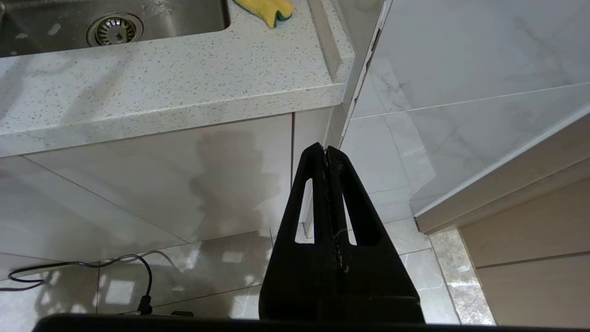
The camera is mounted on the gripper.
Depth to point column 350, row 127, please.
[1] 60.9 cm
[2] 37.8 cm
[2]
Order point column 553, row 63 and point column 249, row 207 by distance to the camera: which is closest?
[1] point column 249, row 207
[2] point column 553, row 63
[2]
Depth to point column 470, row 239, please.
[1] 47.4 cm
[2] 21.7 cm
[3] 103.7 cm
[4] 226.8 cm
[3]
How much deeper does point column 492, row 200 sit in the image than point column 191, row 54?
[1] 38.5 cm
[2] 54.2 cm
[1]
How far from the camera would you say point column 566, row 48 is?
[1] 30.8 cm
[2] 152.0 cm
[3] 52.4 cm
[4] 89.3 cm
[1]
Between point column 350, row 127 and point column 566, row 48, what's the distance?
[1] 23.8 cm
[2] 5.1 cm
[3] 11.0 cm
[1]
